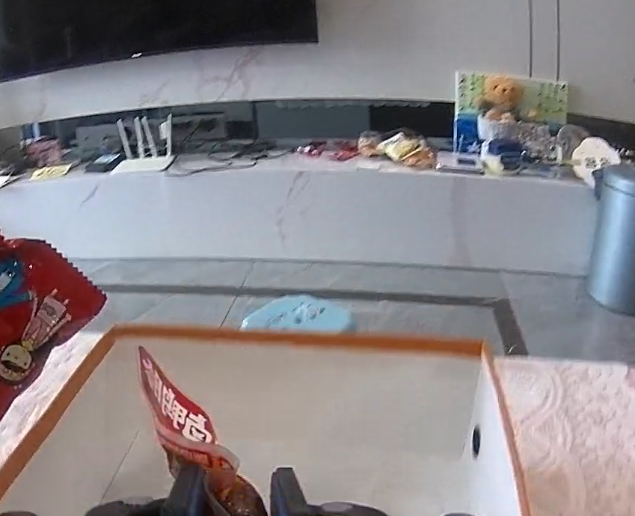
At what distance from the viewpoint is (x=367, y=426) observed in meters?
0.43

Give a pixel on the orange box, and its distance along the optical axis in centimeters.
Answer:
[502, 434], 32.2 centimeters

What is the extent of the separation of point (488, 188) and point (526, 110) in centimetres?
36.0

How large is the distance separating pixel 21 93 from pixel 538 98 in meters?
1.89

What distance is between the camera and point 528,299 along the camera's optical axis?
1584mm

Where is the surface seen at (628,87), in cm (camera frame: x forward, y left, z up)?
(170.7, -111.0, 64.0)

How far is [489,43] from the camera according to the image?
1724 millimetres

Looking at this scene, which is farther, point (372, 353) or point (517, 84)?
point (517, 84)

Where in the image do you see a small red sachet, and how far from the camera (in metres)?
[185,419], 0.137 metres

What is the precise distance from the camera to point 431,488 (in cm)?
40.9

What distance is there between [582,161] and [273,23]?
1.06 meters

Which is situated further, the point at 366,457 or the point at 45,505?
the point at 366,457

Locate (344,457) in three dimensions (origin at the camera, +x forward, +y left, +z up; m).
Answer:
(0.442, -0.025, -0.163)

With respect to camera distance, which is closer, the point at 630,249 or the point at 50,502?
the point at 50,502

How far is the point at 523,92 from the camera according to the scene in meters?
1.75

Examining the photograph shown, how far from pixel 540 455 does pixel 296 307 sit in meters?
0.84

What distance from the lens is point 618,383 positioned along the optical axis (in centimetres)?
53.6

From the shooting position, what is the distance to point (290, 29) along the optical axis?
168.7cm

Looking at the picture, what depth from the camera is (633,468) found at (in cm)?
42.1
